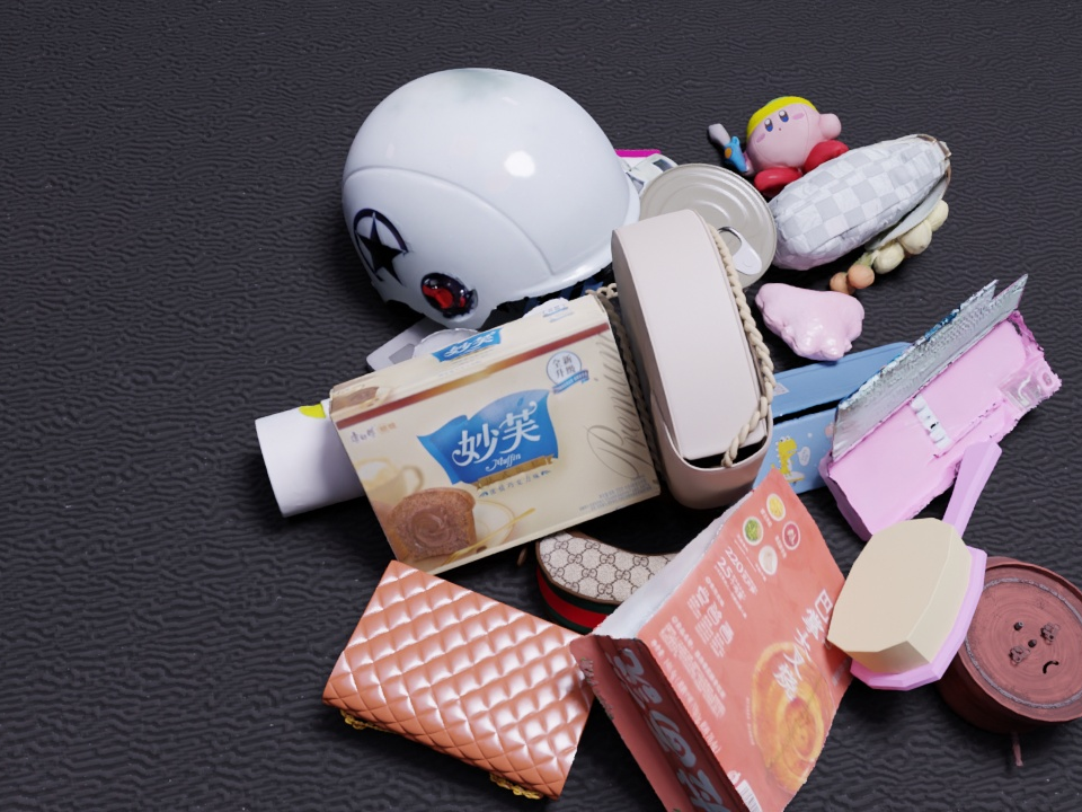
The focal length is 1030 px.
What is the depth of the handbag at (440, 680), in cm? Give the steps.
Edge pixels: (351, 636), (582, 732)
Actual size ≈ 17.7 cm
Size in pixels = √((582 - 351)² + (732 - 636)²) = 250 px
Depth = focal length · actual size / size in pixels = 1030 · 17.7 / 250 = 72.9 cm
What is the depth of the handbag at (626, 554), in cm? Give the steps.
Edge pixels: (546, 617), (677, 502)
Actual size ≈ 13.6 cm
Size in pixels = √((677 - 546)² + (617 - 502)²) = 174 px
Depth = focal length · actual size / size in pixels = 1030 · 13.6 / 174 = 80.5 cm
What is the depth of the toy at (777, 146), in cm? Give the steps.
Edge pixels: (739, 173), (835, 114)
Actual size ≈ 11.5 cm
Size in pixels = √((835 - 739)² + (173 - 114)²) = 113 px
Depth = focal length · actual size / size in pixels = 1030 · 11.5 / 113 = 104.8 cm
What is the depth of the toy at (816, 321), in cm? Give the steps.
Edge pixels: (755, 300), (864, 316)
Actual size ≈ 10.0 cm
Size in pixels = √((864 - 755)² + (316 - 300)²) = 110 px
Depth = focal length · actual size / size in pixels = 1030 · 10.0 / 110 = 93.6 cm
